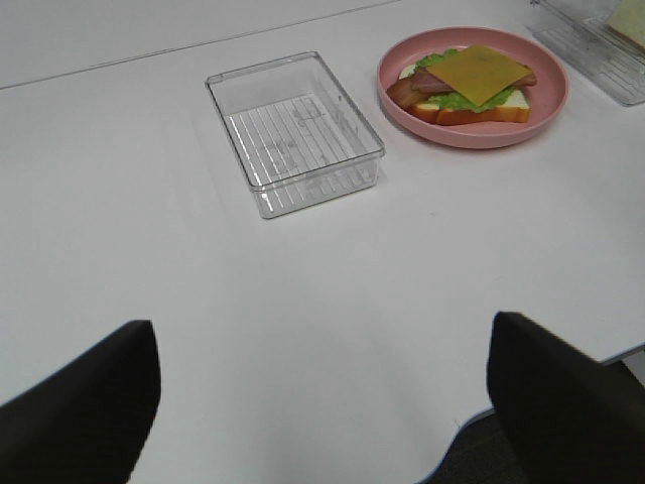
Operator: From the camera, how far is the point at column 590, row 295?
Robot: Somewhere near 16.1in.
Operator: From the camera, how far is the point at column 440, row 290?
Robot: Somewhere near 16.4in.
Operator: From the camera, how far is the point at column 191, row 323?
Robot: Somewhere near 16.0in.
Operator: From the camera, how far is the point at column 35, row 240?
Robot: Somewhere near 18.4in.
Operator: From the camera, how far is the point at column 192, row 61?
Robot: Somewhere near 26.0in.
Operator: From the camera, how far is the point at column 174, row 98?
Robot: Somewhere near 23.9in.
